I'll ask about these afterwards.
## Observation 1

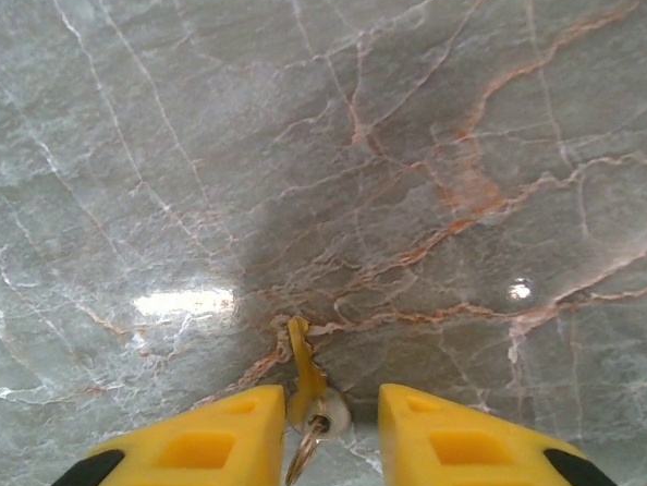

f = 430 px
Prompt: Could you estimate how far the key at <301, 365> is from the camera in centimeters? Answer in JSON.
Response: {"result_cm": 9.1}

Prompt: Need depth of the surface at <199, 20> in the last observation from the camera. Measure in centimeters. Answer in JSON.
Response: {"result_cm": 7.3}

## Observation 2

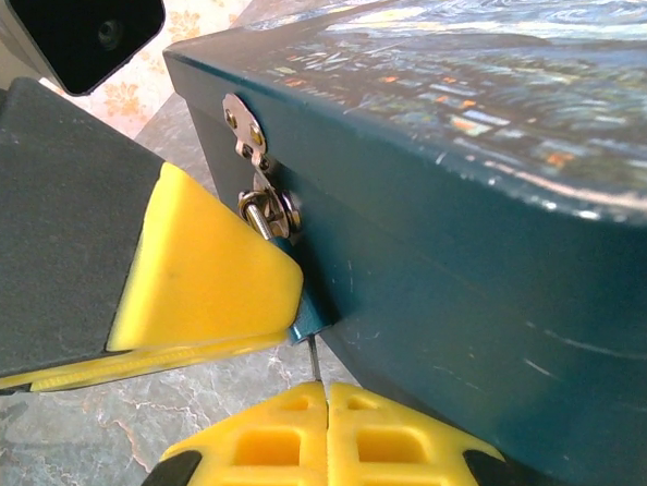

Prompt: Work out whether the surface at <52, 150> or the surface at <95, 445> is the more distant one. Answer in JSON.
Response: {"result": "surface at <95, 445>"}

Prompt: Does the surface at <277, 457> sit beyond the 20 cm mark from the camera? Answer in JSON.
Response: {"result": false}

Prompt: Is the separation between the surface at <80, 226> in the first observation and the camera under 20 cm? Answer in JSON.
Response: {"result": true}

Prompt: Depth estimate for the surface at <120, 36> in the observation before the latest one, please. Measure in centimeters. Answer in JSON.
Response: {"result_cm": 7.5}

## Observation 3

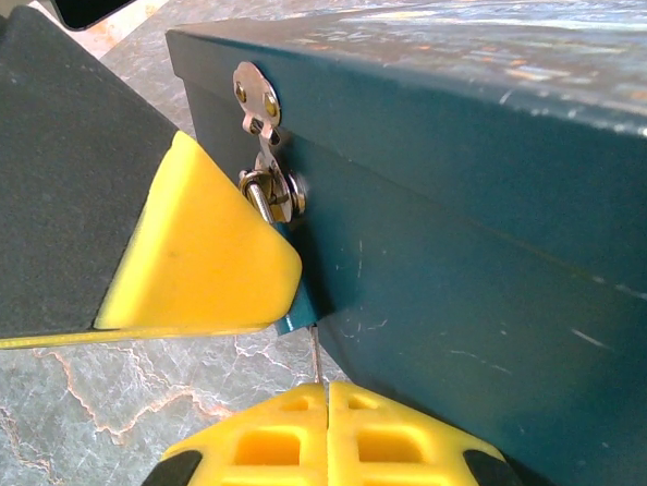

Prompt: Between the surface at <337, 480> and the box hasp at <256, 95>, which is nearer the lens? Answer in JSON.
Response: {"result": "surface at <337, 480>"}

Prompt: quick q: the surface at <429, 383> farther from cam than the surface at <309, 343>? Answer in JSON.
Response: {"result": false}

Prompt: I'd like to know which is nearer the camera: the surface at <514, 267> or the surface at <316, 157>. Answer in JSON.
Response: {"result": "surface at <514, 267>"}

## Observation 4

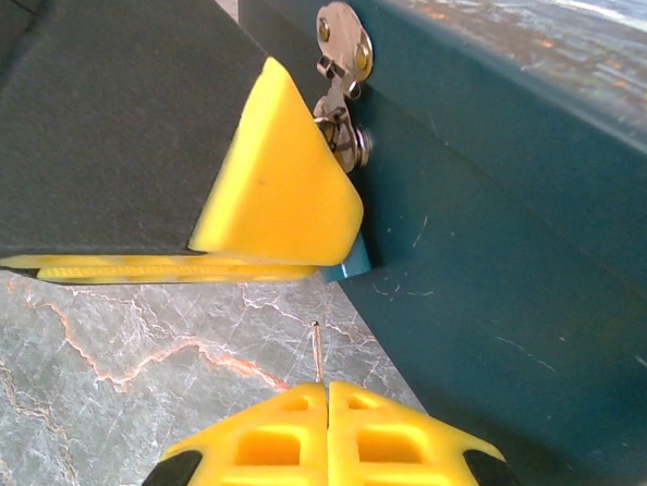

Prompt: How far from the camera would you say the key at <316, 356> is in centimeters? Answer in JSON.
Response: {"result_cm": 18.1}

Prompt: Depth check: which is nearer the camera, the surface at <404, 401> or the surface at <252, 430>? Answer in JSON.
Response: {"result": "surface at <252, 430>"}

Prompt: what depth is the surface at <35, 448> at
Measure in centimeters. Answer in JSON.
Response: {"result_cm": 21.1}

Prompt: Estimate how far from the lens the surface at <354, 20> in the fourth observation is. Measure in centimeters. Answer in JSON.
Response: {"result_cm": 7.9}

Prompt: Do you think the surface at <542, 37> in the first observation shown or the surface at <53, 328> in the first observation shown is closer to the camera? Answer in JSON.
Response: {"result": "surface at <542, 37> in the first observation shown"}

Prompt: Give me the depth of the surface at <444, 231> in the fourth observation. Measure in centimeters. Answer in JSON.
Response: {"result_cm": 7.8}

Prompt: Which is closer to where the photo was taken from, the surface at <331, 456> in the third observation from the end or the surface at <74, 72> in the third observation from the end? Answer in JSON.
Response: {"result": "surface at <331, 456> in the third observation from the end"}

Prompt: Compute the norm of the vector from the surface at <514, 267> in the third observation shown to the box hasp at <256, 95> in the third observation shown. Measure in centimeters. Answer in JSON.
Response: {"result_cm": 6.0}

